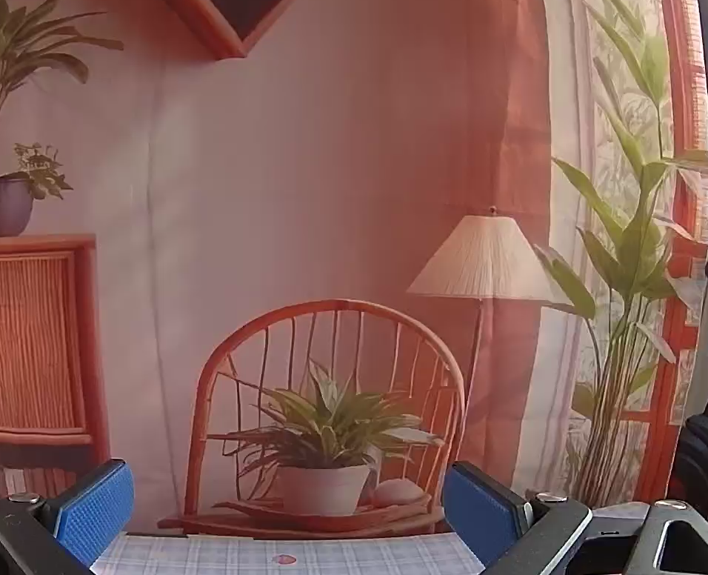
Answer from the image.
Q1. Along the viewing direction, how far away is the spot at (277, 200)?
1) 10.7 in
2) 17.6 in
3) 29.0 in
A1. 3

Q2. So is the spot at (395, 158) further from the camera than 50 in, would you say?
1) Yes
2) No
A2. 2

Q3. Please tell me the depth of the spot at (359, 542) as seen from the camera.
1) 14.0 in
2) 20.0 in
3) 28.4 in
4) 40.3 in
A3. 3

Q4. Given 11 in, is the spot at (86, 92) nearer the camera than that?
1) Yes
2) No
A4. 2

